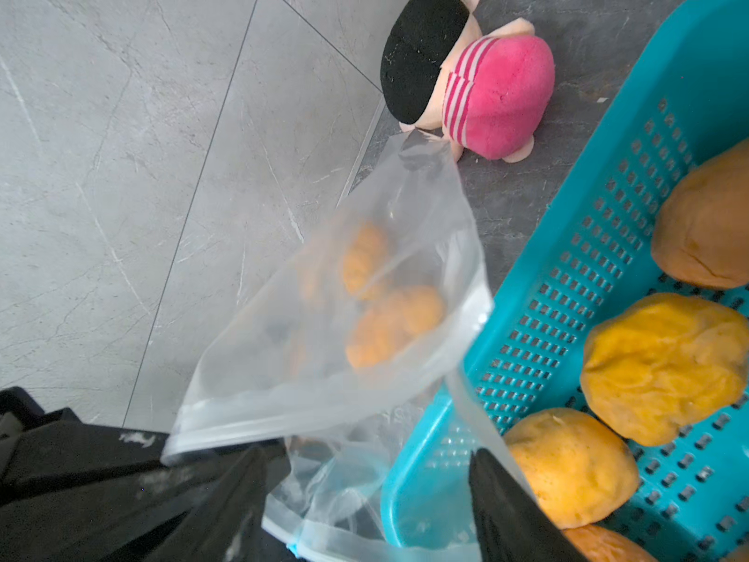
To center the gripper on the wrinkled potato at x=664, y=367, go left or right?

right

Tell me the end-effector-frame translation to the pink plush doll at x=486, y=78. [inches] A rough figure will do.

right 4 in, up 4 in, forward 10 in

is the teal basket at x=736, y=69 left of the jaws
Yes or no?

no

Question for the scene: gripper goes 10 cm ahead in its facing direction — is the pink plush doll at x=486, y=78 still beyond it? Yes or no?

yes

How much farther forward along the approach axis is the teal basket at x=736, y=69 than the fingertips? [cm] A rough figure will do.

12 cm

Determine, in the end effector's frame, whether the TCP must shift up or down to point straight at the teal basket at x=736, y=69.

up

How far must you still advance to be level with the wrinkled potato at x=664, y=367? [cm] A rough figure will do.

7 cm

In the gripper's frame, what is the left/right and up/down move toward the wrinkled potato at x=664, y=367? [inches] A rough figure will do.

right 6 in, down 1 in

